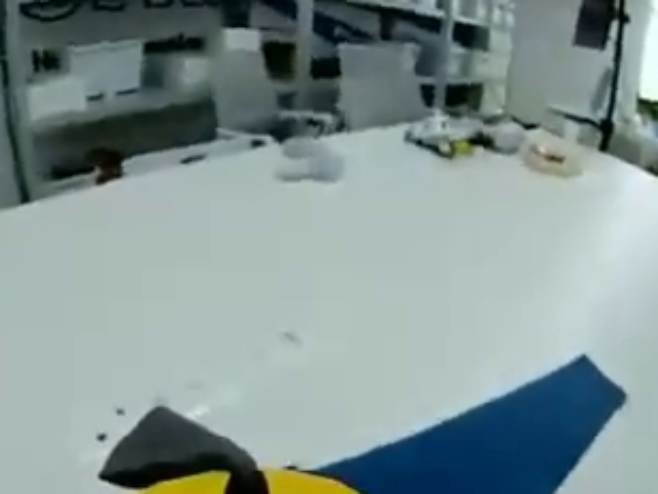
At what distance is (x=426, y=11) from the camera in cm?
294.7

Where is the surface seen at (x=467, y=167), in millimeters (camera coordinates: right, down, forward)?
(358, -203, 1110)

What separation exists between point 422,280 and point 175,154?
31.23 inches

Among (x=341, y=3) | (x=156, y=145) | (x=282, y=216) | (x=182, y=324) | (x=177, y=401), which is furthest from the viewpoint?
(x=341, y=3)

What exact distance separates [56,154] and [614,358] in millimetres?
2393

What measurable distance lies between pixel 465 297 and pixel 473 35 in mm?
4282

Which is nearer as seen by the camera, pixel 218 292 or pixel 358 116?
pixel 218 292

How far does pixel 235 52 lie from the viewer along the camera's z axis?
2.092m

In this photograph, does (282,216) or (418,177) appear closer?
(282,216)

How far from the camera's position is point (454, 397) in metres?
0.426

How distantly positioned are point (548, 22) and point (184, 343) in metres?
5.076

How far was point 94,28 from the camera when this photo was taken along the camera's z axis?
6.582 ft

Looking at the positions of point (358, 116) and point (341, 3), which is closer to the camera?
point (358, 116)

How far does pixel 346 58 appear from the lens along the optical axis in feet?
7.411

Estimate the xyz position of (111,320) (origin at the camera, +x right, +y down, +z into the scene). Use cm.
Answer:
(-24.8, 8.4, 47.3)

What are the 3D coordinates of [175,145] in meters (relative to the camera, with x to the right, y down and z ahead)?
(-0.887, -0.605, 2.508)

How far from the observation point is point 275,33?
105.86 inches

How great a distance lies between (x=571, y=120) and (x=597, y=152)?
0.606 feet

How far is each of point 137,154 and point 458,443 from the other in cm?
239.9

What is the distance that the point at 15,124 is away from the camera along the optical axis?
1.791 meters

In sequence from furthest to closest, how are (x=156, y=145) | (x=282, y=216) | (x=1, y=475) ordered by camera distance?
(x=156, y=145) → (x=282, y=216) → (x=1, y=475)

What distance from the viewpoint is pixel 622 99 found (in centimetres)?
310.1

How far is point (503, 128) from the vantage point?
1.261 meters
